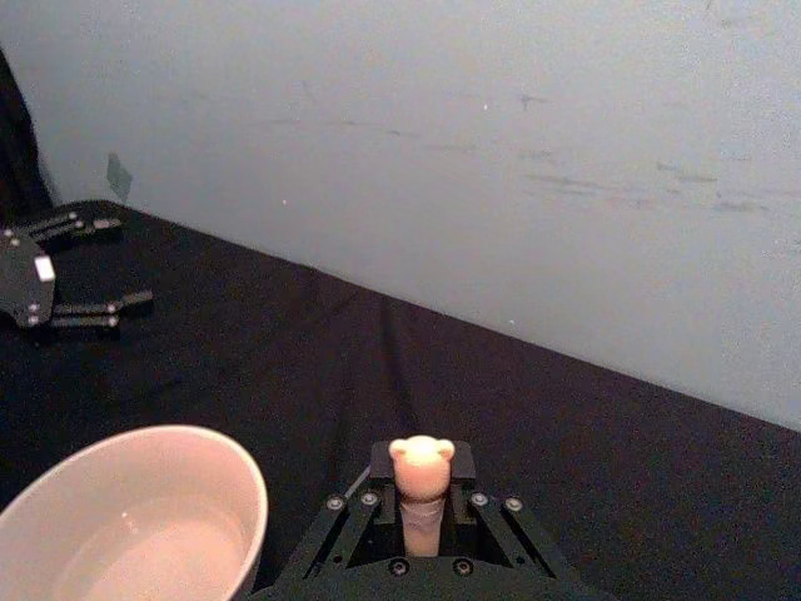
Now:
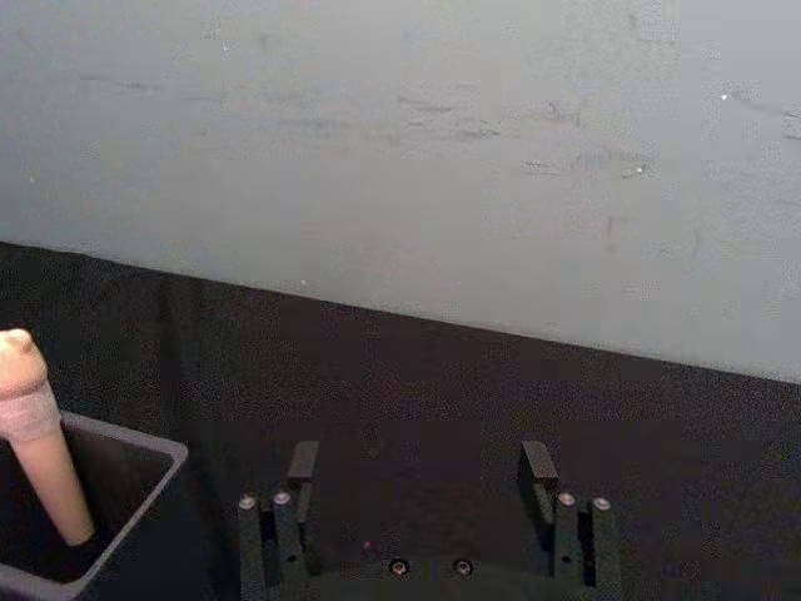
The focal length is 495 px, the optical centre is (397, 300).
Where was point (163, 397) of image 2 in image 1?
[396, 417]
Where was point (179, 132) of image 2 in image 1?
[425, 175]
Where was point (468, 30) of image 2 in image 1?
[755, 105]
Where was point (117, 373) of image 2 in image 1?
[355, 386]
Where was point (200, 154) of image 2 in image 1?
[441, 196]
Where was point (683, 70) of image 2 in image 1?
out of view
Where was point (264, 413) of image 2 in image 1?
[487, 450]
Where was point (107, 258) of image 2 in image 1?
[333, 273]
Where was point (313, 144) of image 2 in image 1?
[555, 199]
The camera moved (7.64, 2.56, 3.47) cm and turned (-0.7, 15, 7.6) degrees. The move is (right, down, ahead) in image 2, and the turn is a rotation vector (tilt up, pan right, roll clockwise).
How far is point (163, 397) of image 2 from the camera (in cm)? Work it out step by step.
Match in image 1: (396, 417)
Lens distortion: small
Corrected for the turn = (396, 417) rotated by (0.7, -15, -7.6) degrees = (280, 422)
Shift in x = 280 - 163 = 117 px
Pixels from centre = 280 - 397 = -117 px
Depth = (focal length * move right - pixels from centre * move ahead) / shift = (495 * 7.64 - (-117) * 3.47) / 117 = (3781.8 - (-405.99)) / 117 = 4187.79 / 117 = 35.8 cm
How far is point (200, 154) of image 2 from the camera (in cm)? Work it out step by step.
Match in image 1: (441, 196)
Lens distortion: small
Corrected for the turn = (441, 196) rotated by (0.7, -15, -7.6) degrees = (296, 192)
Shift in x = 296 - 200 = 96 px
Pixels from centre = 296 - 397 = -101 px
Depth = (focal length * move right - pixels from centre * move ahead) / shift = (495 * 7.64 - (-101) * 3.47) / 96 = (3781.8 - (-350.47)) / 96 = 4132.27 / 96 = 43.0 cm
